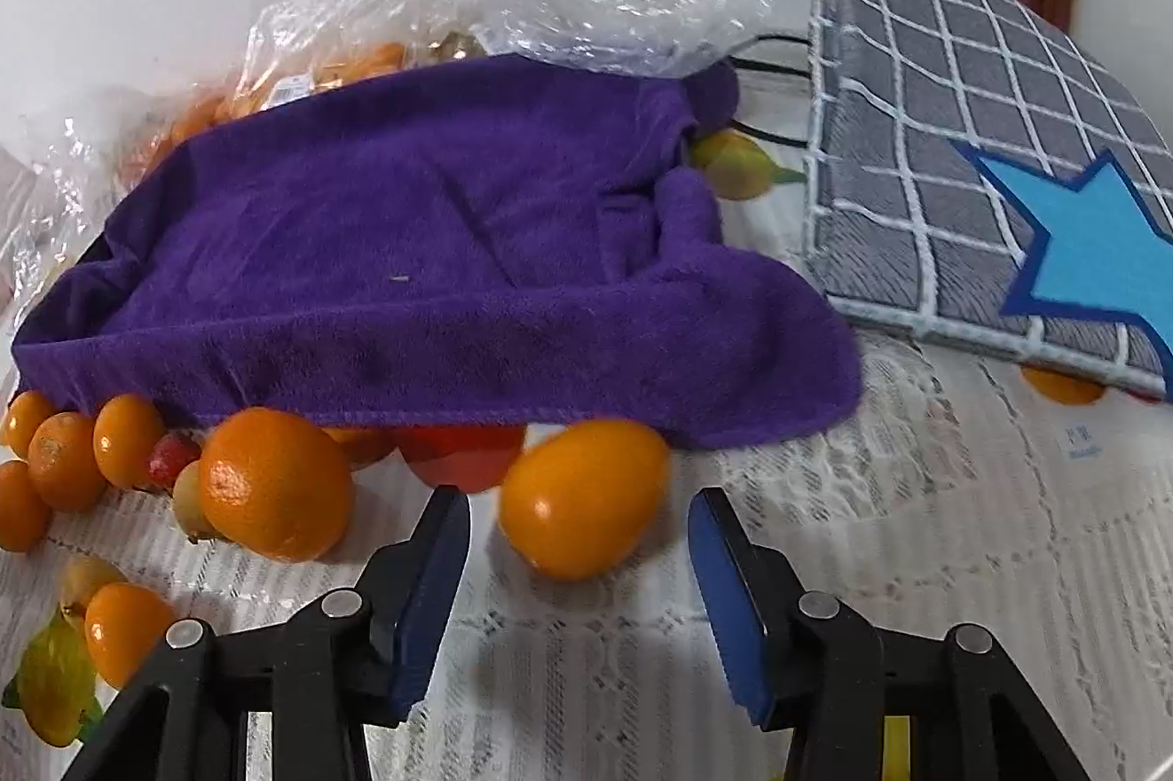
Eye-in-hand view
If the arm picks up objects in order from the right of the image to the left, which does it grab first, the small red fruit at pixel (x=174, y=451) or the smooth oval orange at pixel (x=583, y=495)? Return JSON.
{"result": "the smooth oval orange"}

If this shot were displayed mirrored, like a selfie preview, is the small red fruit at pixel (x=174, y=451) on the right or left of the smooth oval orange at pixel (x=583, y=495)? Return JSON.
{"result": "right"}

